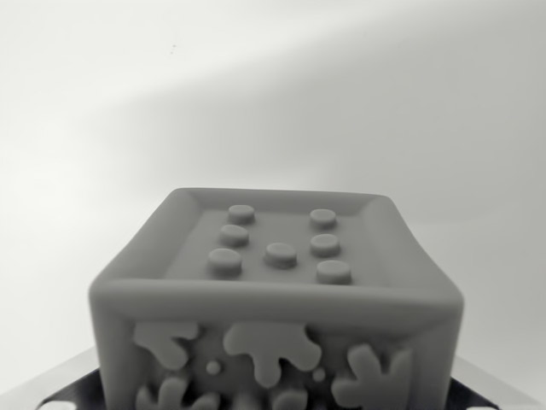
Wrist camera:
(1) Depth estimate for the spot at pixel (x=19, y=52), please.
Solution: 167 millimetres.
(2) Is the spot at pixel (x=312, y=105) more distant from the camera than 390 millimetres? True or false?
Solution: False.
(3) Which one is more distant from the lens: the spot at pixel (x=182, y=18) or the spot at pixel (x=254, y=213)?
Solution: The spot at pixel (x=182, y=18).
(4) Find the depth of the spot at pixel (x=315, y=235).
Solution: 91 millimetres.
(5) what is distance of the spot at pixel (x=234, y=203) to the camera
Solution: 102 millimetres.
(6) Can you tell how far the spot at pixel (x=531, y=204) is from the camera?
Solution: 184 millimetres.
